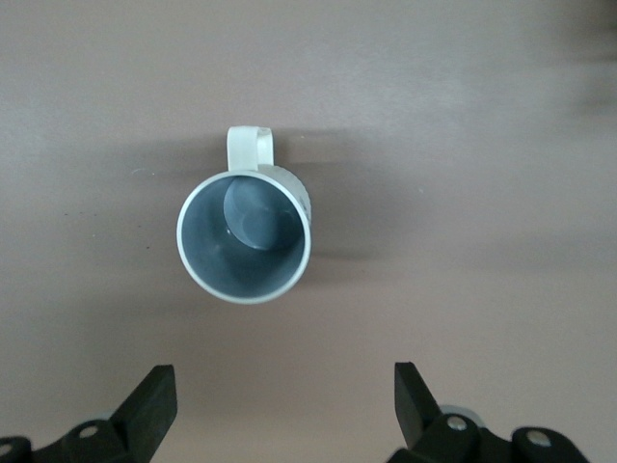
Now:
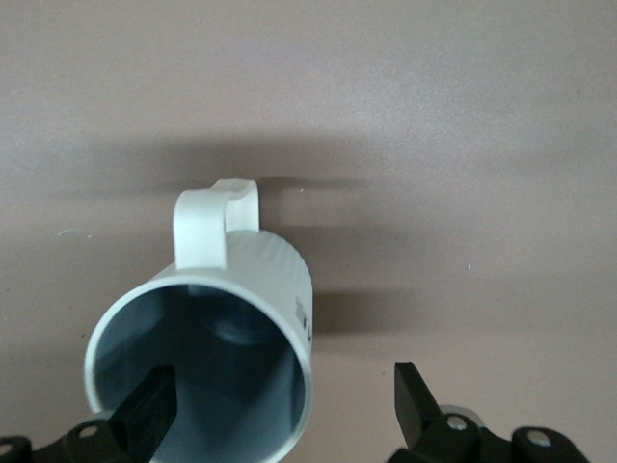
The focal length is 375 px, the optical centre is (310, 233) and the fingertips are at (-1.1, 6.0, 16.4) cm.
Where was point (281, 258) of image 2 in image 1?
[290, 176]
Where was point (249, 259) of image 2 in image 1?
[270, 171]
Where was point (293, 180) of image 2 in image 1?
[296, 130]
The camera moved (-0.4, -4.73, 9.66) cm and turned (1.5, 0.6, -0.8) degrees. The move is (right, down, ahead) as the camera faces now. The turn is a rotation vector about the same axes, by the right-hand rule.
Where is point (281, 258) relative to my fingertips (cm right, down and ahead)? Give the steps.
Same point in image 1: (290, 176)
Lens distortion: small
With the camera's turn undone = (290, 176) rotated by (-1.5, -0.6, 0.8) degrees = (287, 186)
Parallax in y = 186 - 258 = -72 px
Pixels from centre = 186 - 233 = -47 px
Depth = (focal length * move down - pixels from centre * move ahead) / parallax = (375 * (-4.73) - (-47) * 9.66) / (-72) = (-1773.75 - (-454.02)) / (-72) = -1319.73 / (-72) = 18.3 cm
Right of the camera = (x - centre x) * depth / focal length = (281 - 310) * 18.3 / 375 = -1.4 cm
Down from the camera = (y - centre y) * depth / focal length = (258 - 233) * 18.3 / 375 = 1.2 cm
Offset = (right, down, depth) - fingertips = (-1.4, 1.2, 18.3) - (-1.1, 6.0, 16.4) = (-0.3, -4.8, 1.9) cm
Is that point where the fingertips would close? no
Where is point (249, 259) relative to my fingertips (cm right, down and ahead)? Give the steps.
Same point in image 1: (270, 171)
Lens distortion: small
With the camera's turn undone = (270, 171) rotated by (-1.5, -0.6, 0.8) degrees = (267, 180)
Parallax in y = 180 - 259 = -79 px
Pixels from centre = 180 - 233 = -53 px
Depth = (focal length * move down - pixels from centre * move ahead) / parallax = (375 * (-4.73) - (-53) * 9.66) / (-79) = (-1773.75 - (-511.98)) / (-79) = -1261.77 / (-79) = 16.0 cm
Right of the camera = (x - centre x) * depth / focal length = (249 - 310) * 16.0 / 375 = -2.6 cm
Down from the camera = (y - centre y) * depth / focal length = (259 - 233) * 16.0 / 375 = 1.1 cm
Offset = (right, down, depth) - fingertips = (-2.6, 1.1, 16.0) - (-1.1, 6.0, 16.4) = (-1.5, -4.9, -0.4) cm
Is that point where the fingertips would close? no
